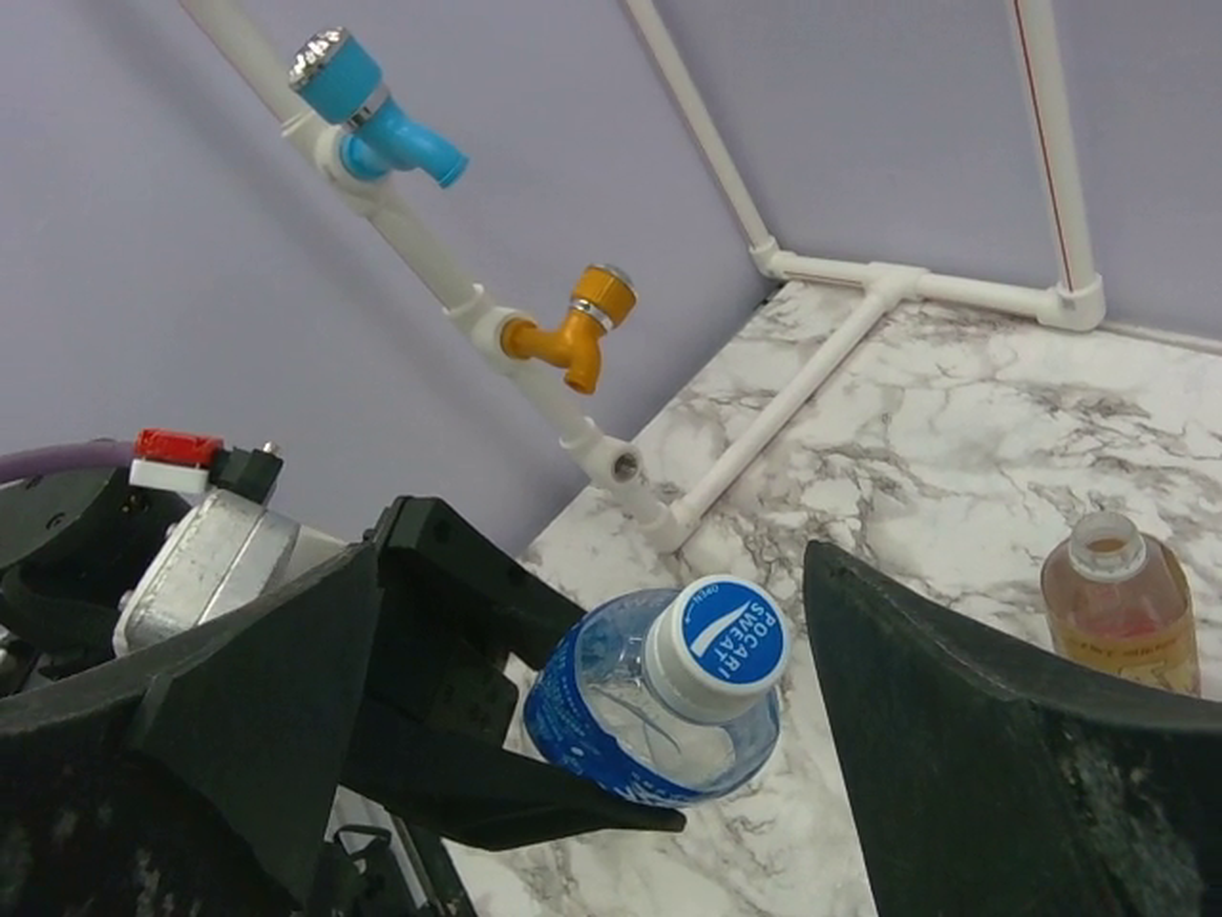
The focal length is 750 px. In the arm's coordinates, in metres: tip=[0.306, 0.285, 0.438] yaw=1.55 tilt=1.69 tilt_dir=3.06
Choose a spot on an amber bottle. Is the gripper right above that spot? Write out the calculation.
Amber bottle: pixel (1125, 602)
Spot straight below the gripper: (683, 672)
Offset right in the picture ~ 0.135 m
Offset up in the picture ~ 0.114 m
Picture right, in the arm's axes = (cos(yaw), sin(yaw)) = (cos(1.55), sin(1.55)) = (0.021, 1.000)
Picture up, in the arm's axes = (-sin(yaw), cos(yaw)) = (-1.000, 0.021)
Move = offset right * picture right + offset up * picture up = 0.135 * (0.021, 1.000) + 0.114 * (-1.000, 0.021) = (-0.111, 0.137) m
Goal = tip + move = (0.306, 0.285) + (-0.111, 0.137) = (0.195, 0.422) m
Distance to move = sqrt((-0.111)**2 + 0.137**2) = 0.176 m
Lined up (within 0.02 m)? 0.176 >= 0.02, so no
